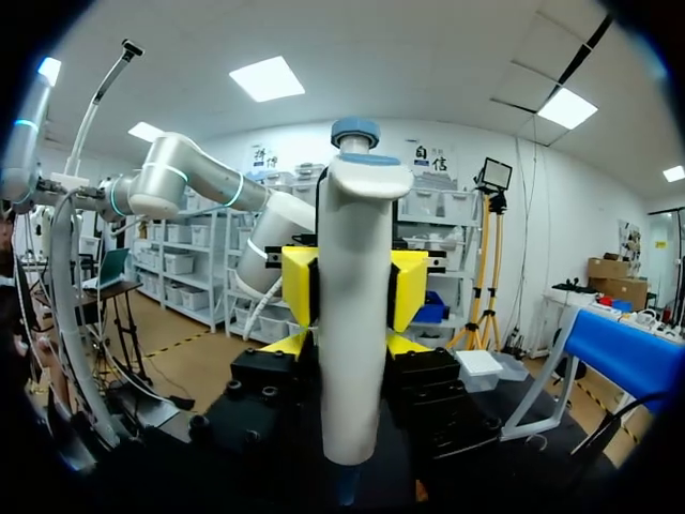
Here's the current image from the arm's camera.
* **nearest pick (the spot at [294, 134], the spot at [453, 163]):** spot at [453, 163]
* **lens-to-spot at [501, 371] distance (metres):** 0.40
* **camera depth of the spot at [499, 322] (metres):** 2.03
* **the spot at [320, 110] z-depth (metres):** 2.27
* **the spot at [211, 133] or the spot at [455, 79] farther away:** spot at [211, 133]
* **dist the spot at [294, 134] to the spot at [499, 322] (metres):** 3.32
